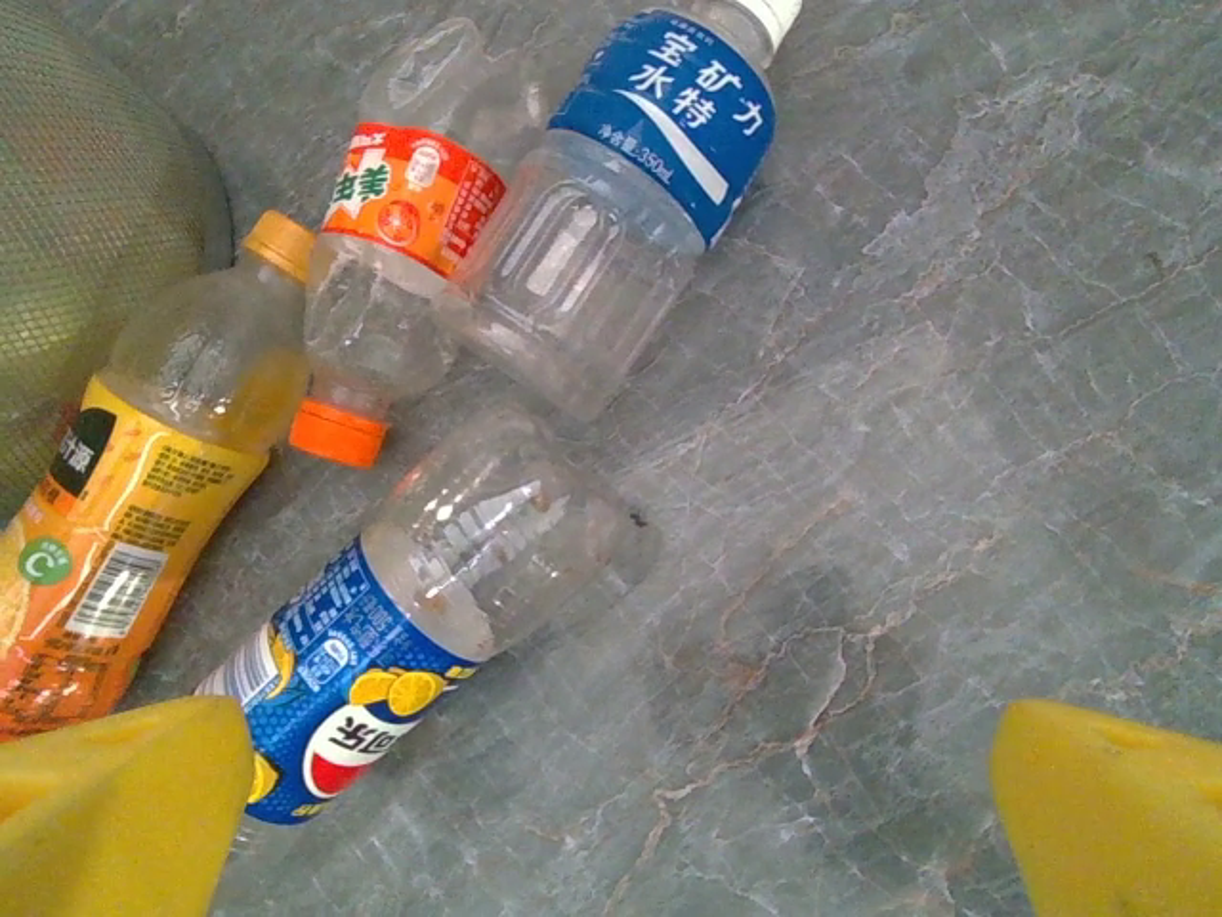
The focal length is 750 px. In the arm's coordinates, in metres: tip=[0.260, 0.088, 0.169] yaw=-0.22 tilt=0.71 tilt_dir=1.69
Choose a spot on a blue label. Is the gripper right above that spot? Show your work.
Blue label: at (659, 109)
Spot straight below the gripper: (752, 657)
Offset right in the picture: about -0.016 m
Offset up in the picture: about 0.159 m
Picture right, in the arm's axes = (cos(yaw), sin(yaw)) = (cos(-0.22), sin(-0.22)) = (0.976, -0.218)
Picture up, in the arm's axes = (-sin(yaw), cos(yaw)) = (0.218, 0.976)
Move = offset right * picture right + offset up * picture up = -0.016 * (0.976, -0.218) + 0.159 * (0.218, 0.976) = (0.019, 0.159) m
Goal = tip + move = (0.260, 0.088) + (0.019, 0.159) = (0.279, 0.247) m
Distance to move = sqrt(0.019^2 + 0.159^2) = 0.160 m
Lined up (within 0.02 m)? 0.160 >= 0.02, so no
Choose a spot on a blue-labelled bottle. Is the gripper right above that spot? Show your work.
Blue-labelled bottle: at (411, 619)
Spot straight below the gripper: (752, 657)
Offset right in the picture: about -0.089 m
Offset up in the picture: about 0.012 m
Picture right, in the arm's axes = (cos(yaw), sin(yaw)) = (cos(-0.22), sin(-0.22)) = (0.976, -0.218)
Picture up, in the arm's axes = (-sin(yaw), cos(yaw)) = (0.218, 0.976)
Move = offset right * picture right + offset up * picture up = -0.089 * (0.976, -0.218) + 0.012 * (0.218, 0.976) = (-0.084, 0.031) m
Goal = tip + move = (0.260, 0.088) + (-0.084, 0.031) = (0.176, 0.119) m
Distance to move = sqrt((-0.084)^2 + 0.031^2) = 0.090 m
Lined up (within 0.02 m)? 0.090 >= 0.02, so no
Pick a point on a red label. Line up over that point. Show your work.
Red label: at (392, 237)
Spot straight below the gripper: (752, 657)
Offset right in the picture: about -0.104 m
Offset up in the picture: about 0.132 m
Picture right, in the arm's axes = (cos(yaw), sin(yaw)) = (cos(-0.22), sin(-0.22)) = (0.976, -0.218)
Picture up, in the arm's axes = (-sin(yaw), cos(yaw)) = (0.218, 0.976)
Move = offset right * picture right + offset up * picture up = -0.104 * (0.976, -0.218) + 0.132 * (0.218, 0.976) = (-0.073, 0.152) m
Goal = tip + move = (0.260, 0.088) + (-0.073, 0.152) = (0.187, 0.240) m
Distance to move = sqrt((-0.073)^2 + 0.152^2) = 0.169 m
Already lined up (within 0.02 m)? 0.169 >= 0.02, so no
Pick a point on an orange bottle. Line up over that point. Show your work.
Orange bottle: at (144, 505)
Spot straight below the gripper: (752, 657)
Offset right in the picture: about -0.194 m
Offset up in the picture: about 0.049 m
Picture right, in the arm's axes = (cos(yaw), sin(yaw)) = (cos(-0.22), sin(-0.22)) = (0.976, -0.218)
Picture up, in the arm's axes = (-sin(yaw), cos(yaw)) = (0.218, 0.976)
Move = offset right * picture right + offset up * picture up = -0.194 * (0.976, -0.218) + 0.049 * (0.218, 0.976) = (-0.179, 0.090) m
Goal = tip + move = (0.260, 0.088) + (-0.179, 0.090) = (0.081, 0.178) m
Distance to move = sqrt((-0.179)^2 + 0.090^2) = 0.200 m
Already lined up (within 0.02 m)? 0.200 >= 0.02, so no
